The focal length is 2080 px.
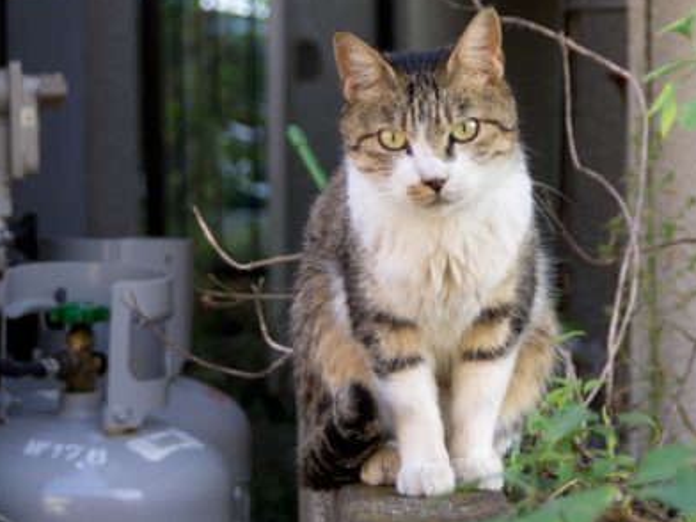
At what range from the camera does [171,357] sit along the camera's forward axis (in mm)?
5019

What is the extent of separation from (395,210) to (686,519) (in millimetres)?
1207

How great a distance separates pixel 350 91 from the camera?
10.2 ft

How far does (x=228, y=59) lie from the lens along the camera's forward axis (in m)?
12.7

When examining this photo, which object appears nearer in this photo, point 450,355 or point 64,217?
point 450,355

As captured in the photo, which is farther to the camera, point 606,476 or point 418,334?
point 418,334

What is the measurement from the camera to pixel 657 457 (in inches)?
61.2

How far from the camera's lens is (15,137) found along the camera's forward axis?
462 centimetres

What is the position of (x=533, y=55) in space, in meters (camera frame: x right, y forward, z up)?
(0.58, 6.54, 0.65)

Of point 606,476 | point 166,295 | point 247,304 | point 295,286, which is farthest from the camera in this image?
point 247,304

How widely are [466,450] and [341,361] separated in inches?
8.9

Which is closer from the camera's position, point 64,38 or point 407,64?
point 407,64

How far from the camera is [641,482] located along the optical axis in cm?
166

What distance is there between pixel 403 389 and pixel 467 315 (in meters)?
0.15

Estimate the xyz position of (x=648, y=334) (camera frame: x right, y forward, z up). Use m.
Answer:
(0.63, 4.38, -0.16)

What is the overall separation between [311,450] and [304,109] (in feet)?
22.6

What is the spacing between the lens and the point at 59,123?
652 cm

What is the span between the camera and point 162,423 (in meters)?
4.38

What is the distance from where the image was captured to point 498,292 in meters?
2.86

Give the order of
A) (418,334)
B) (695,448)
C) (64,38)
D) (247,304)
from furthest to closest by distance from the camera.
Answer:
(247,304) > (64,38) > (418,334) > (695,448)

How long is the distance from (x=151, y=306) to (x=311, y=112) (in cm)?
544

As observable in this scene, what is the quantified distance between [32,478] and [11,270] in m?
0.72

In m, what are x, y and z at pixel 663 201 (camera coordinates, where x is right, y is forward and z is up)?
(0.70, 4.59, 0.13)
